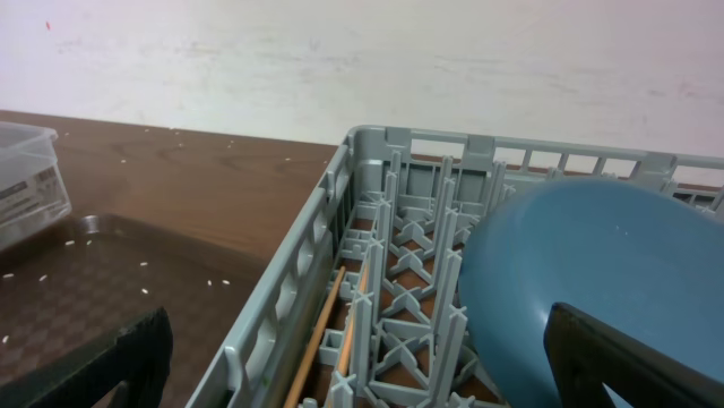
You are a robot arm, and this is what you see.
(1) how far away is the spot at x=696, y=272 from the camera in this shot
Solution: 0.206 m
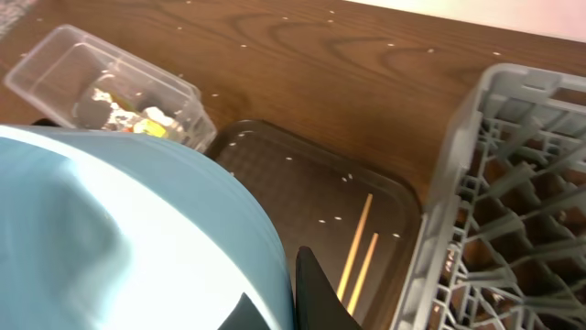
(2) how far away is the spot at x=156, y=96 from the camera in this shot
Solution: 0.508 m
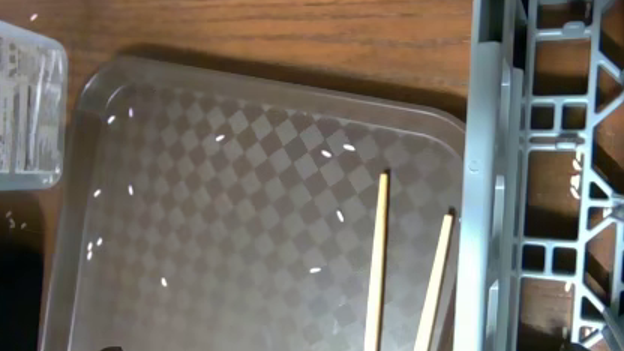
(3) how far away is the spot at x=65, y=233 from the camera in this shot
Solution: 0.383 m
